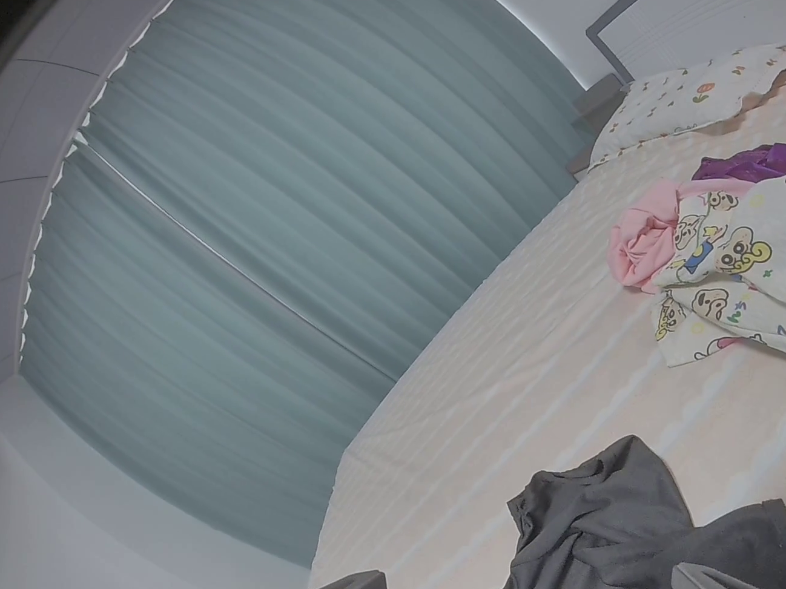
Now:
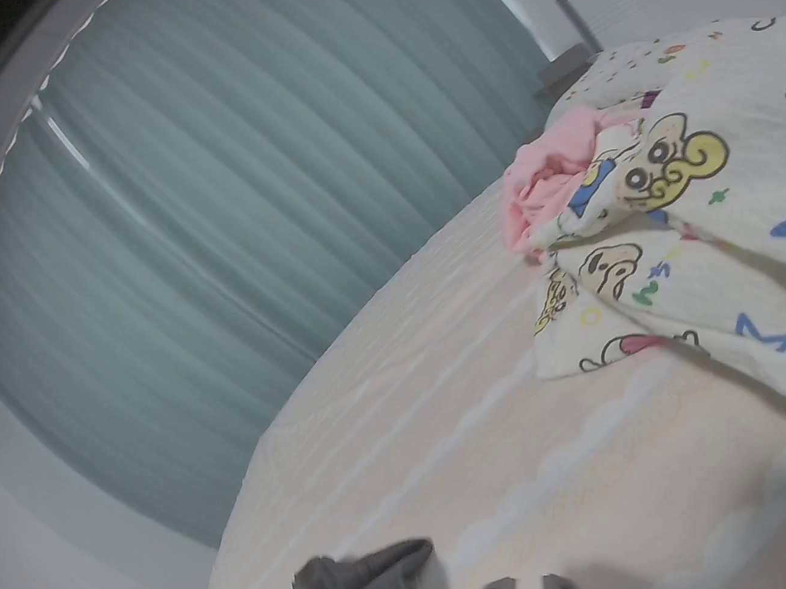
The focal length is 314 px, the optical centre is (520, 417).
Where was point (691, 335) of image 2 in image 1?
[757, 335]
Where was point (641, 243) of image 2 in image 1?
[727, 289]
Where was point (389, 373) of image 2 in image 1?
[521, 376]
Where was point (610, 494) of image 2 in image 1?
[725, 416]
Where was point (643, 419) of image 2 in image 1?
[735, 380]
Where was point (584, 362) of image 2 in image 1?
[696, 354]
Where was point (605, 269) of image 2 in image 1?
[709, 303]
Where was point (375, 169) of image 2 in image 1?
[437, 202]
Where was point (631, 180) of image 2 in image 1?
[724, 260]
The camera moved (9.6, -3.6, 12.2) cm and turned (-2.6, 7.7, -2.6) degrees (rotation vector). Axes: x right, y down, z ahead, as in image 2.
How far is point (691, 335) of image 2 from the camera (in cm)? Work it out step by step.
Same point in image 1: (757, 335)
Lens distortion: too large to triangulate
Depth by eye ≈ 10.1 cm
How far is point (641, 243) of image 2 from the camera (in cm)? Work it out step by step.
Same point in image 1: (727, 289)
Lens distortion: too large to triangulate
Depth by eye ≈ 12.6 cm
